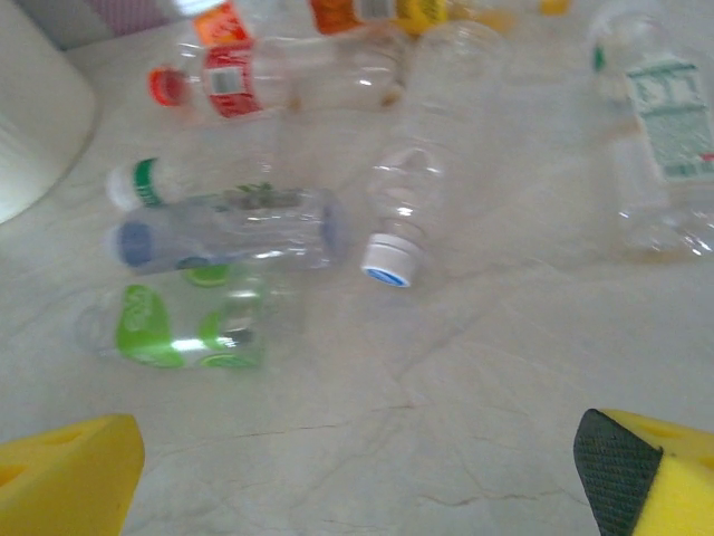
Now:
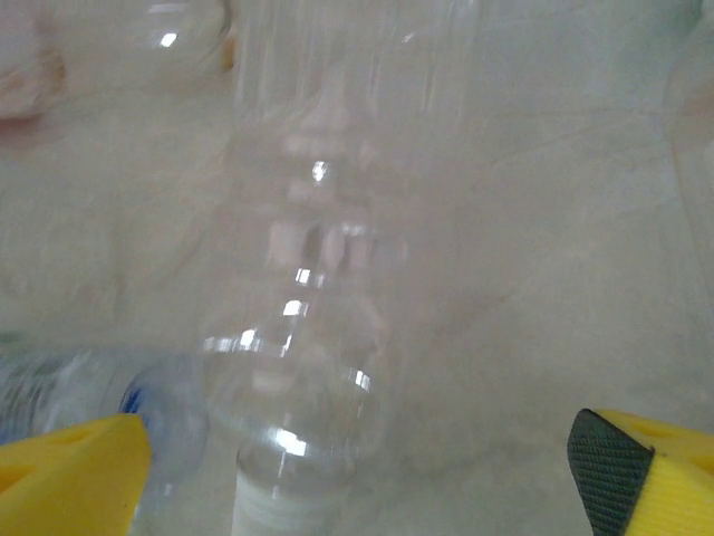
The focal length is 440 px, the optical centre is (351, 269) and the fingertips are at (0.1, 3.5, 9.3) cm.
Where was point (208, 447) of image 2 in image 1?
[349, 250]
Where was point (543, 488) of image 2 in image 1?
[512, 284]
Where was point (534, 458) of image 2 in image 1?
[509, 270]
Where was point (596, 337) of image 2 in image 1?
[548, 223]
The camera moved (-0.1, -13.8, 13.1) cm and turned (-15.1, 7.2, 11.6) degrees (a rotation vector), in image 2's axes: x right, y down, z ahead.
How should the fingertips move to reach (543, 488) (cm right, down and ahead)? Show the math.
Match in image 1: (512, 284)
Lens distortion: small
With the camera's turn undone = (512, 284) rotated by (15.1, -7.2, -11.6) degrees = (444, 141)
Parallax in y = 141 - 488 = -347 px
Pixels from centre = 141 - 269 = -128 px
Depth = (focal length * move down - pixels from centre * move ahead) / parallax = (440 * (-13.8) - (-128) * 13.1) / (-347) = (-6072 - (-1676.8)) / (-347) = -4395.2 / (-347) = 12.7 cm
Right of the camera = (x - centre x) * depth / focal length = (543 - 351) * 12.7 / 440 = 5.5 cm
Down from the camera = (y - centre y) * depth / focal length = (488 - 269) * 12.7 / 440 = 6.3 cm
From the fingertips = (right, down, depth) - fingertips = (5.5, 6.3, 12.7) - (0.1, 3.5, 9.3) = (5.4, 2.8, 3.4) cm
Between the fingers? no
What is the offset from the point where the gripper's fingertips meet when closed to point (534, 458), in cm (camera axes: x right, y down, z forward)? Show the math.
Match in image 1: (509, 270)
Lens distortion: small
With the camera's turn undone = (509, 270) rotated by (15.1, -7.2, -11.6) degrees = (440, 127)
Parallax in y = 127 - 458 = -331 px
Pixels from centre = 127 - 269 = -142 px
Depth = (focal length * move down - pixels from centre * move ahead) / parallax = (440 * (-13.8) - (-142) * 13.1) / (-331) = (-6072 - (-1860.2)) / (-331) = -4211.8 / (-331) = 12.7 cm
Right of the camera = (x - centre x) * depth / focal length = (534 - 351) * 12.7 / 440 = 5.3 cm
Down from the camera = (y - centre y) * depth / focal length = (458 - 269) * 12.7 / 440 = 5.5 cm
From the fingertips = (right, down, depth) - fingertips = (5.3, 5.5, 12.7) - (0.1, 3.5, 9.3) = (5.2, 2.0, 3.4) cm
Between the fingers? no
